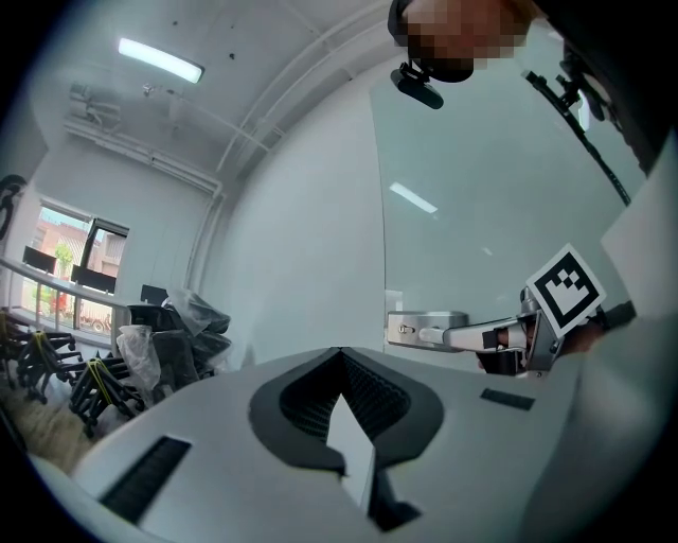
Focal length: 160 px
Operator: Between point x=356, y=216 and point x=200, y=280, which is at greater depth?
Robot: Point x=200, y=280.
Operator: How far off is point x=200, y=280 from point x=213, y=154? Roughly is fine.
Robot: 8 ft.
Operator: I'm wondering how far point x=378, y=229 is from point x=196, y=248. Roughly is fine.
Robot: 10 ft.
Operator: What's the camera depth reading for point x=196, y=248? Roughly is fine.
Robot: 7 ft.
